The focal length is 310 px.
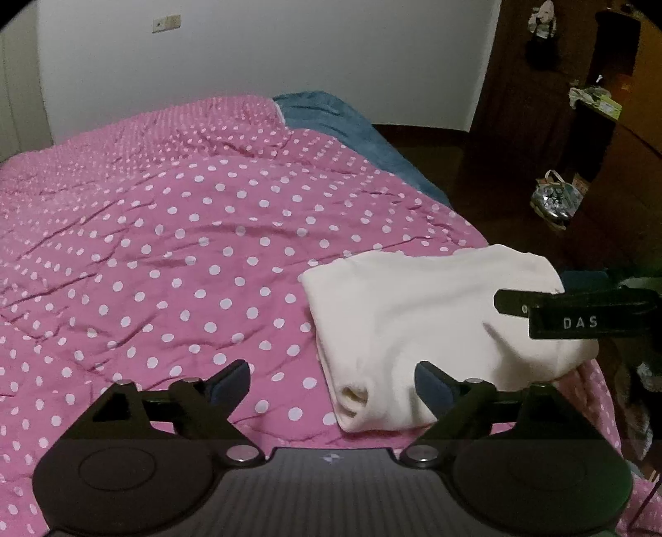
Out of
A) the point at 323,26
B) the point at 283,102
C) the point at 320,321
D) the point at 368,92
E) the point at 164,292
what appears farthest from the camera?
the point at 368,92

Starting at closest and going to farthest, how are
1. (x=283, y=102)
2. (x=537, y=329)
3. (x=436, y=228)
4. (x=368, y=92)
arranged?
(x=537, y=329) < (x=436, y=228) < (x=283, y=102) < (x=368, y=92)

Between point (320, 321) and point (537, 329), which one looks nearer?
point (537, 329)

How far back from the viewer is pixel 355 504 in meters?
0.043

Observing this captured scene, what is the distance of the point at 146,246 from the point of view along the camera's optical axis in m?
0.242

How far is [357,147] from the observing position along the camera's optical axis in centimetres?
65.8

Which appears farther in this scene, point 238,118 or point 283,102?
point 283,102

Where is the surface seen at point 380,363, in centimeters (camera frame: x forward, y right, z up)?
(17.6, 2.8, -4.4)

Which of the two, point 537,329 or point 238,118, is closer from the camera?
point 537,329

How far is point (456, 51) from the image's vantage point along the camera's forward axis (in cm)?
173.1

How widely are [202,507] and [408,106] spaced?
8.453ft

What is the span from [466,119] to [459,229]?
8.594ft

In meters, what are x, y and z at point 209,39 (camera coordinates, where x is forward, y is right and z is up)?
(1.231, -0.718, 1.462)

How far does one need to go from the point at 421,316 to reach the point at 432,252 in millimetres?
128

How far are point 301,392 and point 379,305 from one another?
0.081m

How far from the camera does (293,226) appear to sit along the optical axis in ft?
0.956

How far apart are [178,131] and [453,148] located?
2.464 meters

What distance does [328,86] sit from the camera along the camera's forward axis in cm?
175.9

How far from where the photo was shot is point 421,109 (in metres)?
2.109

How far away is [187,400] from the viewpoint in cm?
8.0

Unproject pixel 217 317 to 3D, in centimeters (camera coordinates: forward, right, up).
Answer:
(23.4, -9.3, -2.3)

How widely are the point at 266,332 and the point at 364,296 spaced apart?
83mm

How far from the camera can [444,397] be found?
0.103 metres
